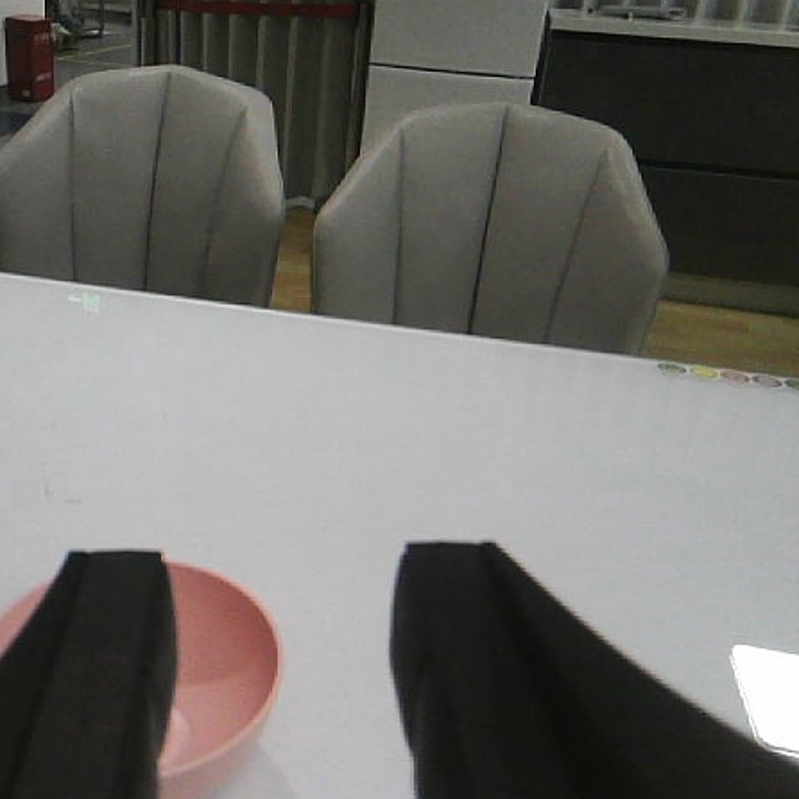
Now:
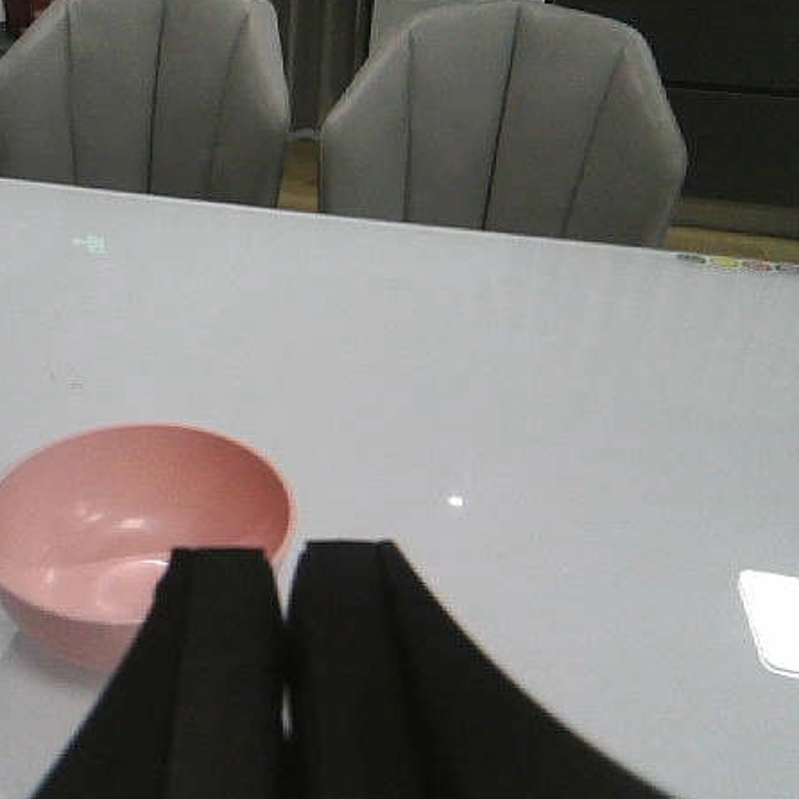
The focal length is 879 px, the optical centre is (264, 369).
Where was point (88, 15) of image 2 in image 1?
[91, 106]
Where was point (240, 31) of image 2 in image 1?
[238, 126]
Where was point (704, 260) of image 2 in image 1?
[685, 370]
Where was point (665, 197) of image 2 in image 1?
[647, 296]
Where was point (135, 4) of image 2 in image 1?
[136, 97]
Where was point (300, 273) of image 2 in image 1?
[291, 378]
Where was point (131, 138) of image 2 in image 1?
[130, 223]
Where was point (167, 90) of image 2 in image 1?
[166, 178]
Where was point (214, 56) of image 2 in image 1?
[212, 148]
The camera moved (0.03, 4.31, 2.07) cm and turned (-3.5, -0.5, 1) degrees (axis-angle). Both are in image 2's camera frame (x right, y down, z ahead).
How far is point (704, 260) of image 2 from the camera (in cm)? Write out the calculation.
In image 1: (685, 370)
Lens distortion: small
Without the rotation = (685, 370) rotated by (3.5, 0.5, -1) degrees = (695, 309)
Shift in y = 309 − 260 = 49 px
Pixels from centre = 309 − 369 = -60 px
Depth = (focal length × move down − pixels from centre × move ahead) / shift = (879 × 4.31 − (-60) × 2.07) / 49 = (3788.49 − (-124.2)) / 49 = 3912.69 / 49 = 79.9 cm
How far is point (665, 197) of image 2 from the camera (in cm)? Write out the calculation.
In image 1: (647, 296)
Lens distortion: small
Without the rotation = (647, 296) rotated by (3.5, 0.5, -1) degrees = (657, 234)
Shift in y = 234 − 197 = 37 px
Pixels from centre = 234 − 369 = -135 px
Depth = (focal length × move down − pixels from centre × move ahead) / shift = (879 × 4.31 − (-135) × 2.07) / 37 = (3788.49 − (-279.45)) / 37 = 4067.94 / 37 = 109.9 cm
